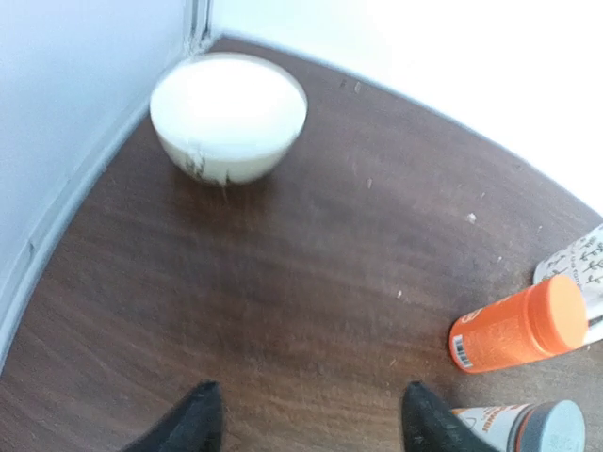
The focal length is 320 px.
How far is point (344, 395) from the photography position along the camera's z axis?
8.00 inches

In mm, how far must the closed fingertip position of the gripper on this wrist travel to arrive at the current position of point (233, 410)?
118

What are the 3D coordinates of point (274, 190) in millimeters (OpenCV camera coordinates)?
(-30, -38, 267)

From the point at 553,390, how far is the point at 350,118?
386mm

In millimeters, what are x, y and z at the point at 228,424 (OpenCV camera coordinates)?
(-53, 122, 175)

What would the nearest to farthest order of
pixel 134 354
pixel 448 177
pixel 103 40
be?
1. pixel 134 354
2. pixel 103 40
3. pixel 448 177

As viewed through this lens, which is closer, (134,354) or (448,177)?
(134,354)

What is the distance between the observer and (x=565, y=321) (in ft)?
0.494

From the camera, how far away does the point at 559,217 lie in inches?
15.36

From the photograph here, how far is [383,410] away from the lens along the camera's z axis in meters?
0.204

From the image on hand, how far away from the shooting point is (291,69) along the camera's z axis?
0.361 meters

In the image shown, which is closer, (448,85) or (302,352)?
(302,352)

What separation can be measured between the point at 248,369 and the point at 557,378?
33.1cm

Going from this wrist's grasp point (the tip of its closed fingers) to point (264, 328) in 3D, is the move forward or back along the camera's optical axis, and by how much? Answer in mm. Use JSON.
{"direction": "forward", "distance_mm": 119}

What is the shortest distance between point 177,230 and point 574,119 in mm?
562

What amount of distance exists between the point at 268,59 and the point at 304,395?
1.233 ft

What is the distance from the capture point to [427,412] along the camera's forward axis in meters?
0.072

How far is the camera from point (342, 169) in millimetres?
299

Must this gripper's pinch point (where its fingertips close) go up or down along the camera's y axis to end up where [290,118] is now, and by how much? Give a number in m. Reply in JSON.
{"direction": "up", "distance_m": 0.145}

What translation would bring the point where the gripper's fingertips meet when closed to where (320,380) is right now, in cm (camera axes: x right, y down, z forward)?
(0.6, 4.8, 11.2)

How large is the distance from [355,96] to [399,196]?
0.495 feet

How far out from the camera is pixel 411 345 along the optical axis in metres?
0.234

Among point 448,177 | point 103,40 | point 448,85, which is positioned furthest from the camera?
point 448,85

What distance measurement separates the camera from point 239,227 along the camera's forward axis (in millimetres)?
243

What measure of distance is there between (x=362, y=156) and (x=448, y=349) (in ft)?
0.668

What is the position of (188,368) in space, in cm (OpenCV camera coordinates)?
(-7.9, 8.7, 18.5)
